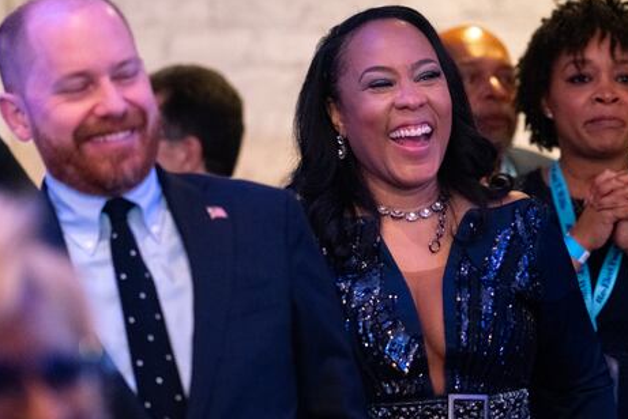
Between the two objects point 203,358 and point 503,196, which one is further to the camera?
point 503,196

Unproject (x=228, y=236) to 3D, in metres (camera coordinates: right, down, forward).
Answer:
(-0.14, 0.04, 4.01)

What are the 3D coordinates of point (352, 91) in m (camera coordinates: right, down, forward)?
(0.08, -0.25, 5.42)

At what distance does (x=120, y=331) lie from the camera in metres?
3.79

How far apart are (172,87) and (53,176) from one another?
13.1 feet

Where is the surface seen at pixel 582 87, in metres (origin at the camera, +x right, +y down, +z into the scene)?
(0.69, -0.31, 6.52)

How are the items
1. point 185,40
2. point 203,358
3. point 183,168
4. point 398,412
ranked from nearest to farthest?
point 203,358, point 398,412, point 183,168, point 185,40

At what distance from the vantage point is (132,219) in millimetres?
3939

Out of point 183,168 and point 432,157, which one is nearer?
point 432,157

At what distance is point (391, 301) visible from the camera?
5042 millimetres

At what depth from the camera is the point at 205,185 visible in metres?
4.20

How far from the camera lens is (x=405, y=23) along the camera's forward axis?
546cm

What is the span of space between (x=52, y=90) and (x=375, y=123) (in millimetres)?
1445

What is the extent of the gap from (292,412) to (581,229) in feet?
7.40

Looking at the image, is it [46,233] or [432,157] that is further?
[432,157]

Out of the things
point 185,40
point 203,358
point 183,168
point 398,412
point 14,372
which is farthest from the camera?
point 185,40

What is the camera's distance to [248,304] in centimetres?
393

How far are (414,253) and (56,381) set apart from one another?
3.38 meters

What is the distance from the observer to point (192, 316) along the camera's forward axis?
382cm

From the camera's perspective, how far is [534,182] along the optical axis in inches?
254

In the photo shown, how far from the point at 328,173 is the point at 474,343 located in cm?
67

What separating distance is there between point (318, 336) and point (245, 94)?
6138 millimetres

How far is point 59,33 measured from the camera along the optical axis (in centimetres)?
403
